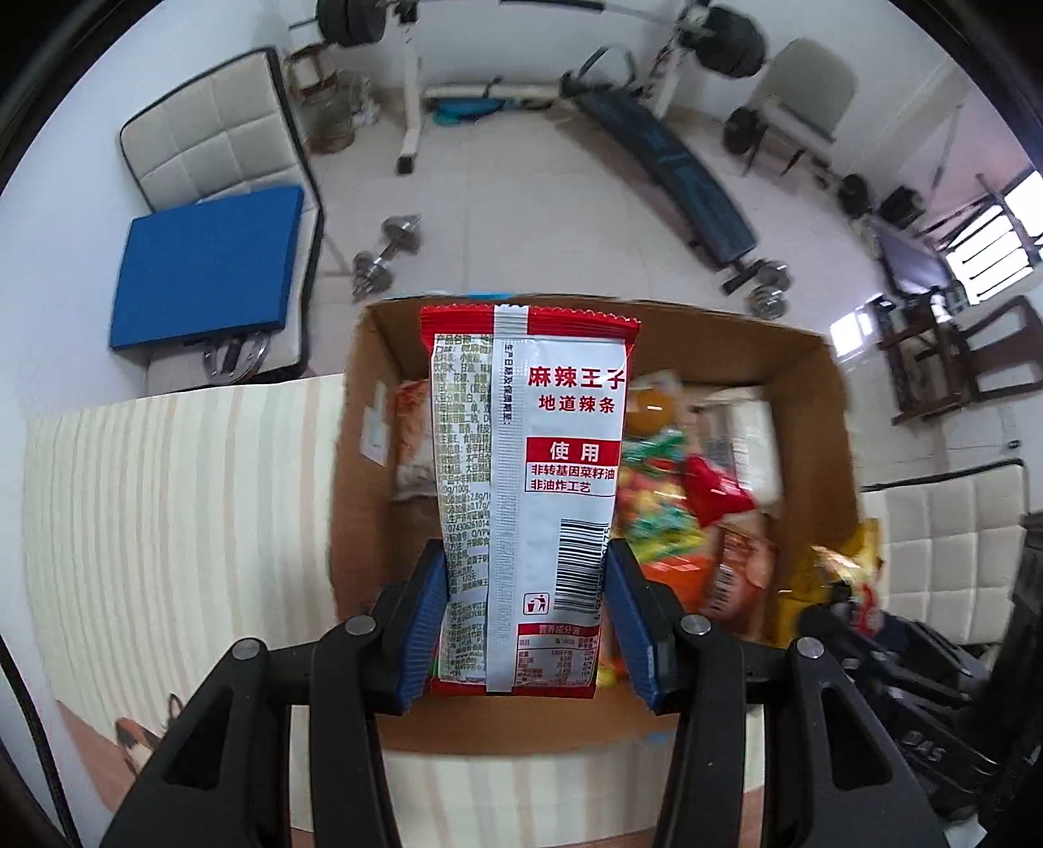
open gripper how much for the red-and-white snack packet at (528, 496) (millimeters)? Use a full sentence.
To grasp the red-and-white snack packet at (528, 496), the gripper must open about 50 mm.
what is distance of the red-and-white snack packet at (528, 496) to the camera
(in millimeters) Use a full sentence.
The depth of the red-and-white snack packet at (528, 496) is 111 mm.
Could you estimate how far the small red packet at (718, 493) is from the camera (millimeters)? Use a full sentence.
In camera coordinates, the small red packet at (718, 493) has a depth of 257 mm.
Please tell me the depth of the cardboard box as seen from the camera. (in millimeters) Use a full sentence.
Relative to the camera, the cardboard box sits at a depth of 236 mm.
